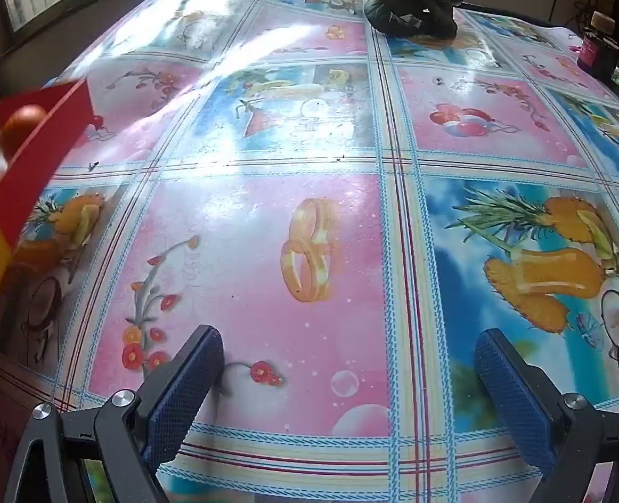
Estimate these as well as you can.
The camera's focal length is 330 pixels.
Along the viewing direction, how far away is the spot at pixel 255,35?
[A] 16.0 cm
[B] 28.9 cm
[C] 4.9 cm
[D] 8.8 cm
[B] 28.9 cm

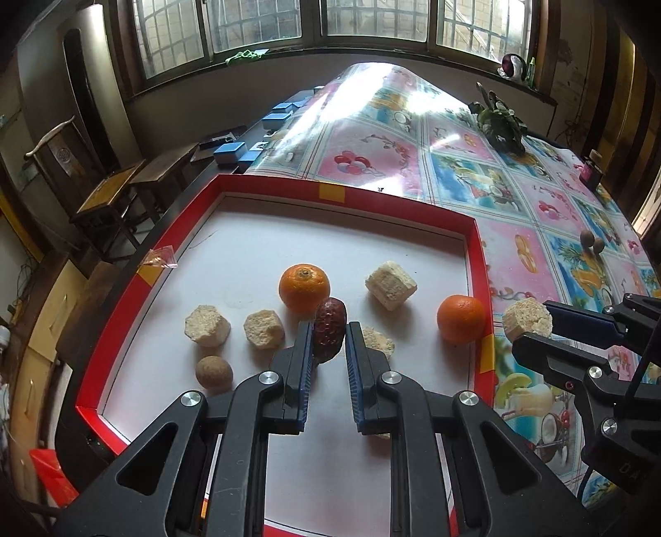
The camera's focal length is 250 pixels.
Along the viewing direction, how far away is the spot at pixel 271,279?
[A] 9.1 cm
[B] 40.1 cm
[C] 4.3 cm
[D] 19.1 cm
[D] 19.1 cm

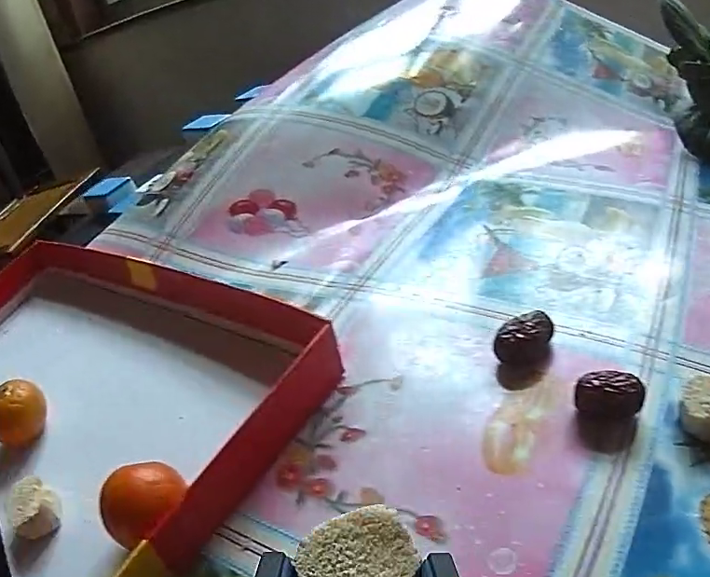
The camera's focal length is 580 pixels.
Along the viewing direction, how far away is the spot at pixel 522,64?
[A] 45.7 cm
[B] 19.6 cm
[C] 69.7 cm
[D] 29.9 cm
[A] 45.7 cm

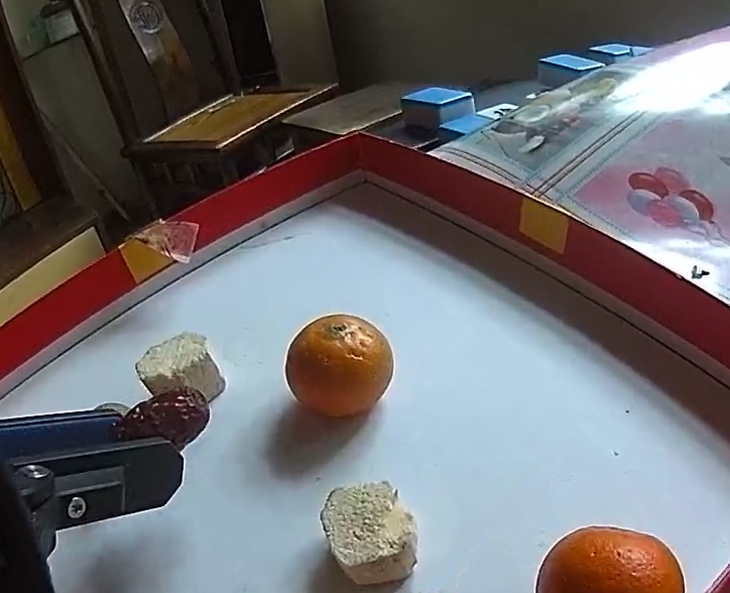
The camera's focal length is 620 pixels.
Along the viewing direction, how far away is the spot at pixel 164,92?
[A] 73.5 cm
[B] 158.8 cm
[B] 158.8 cm

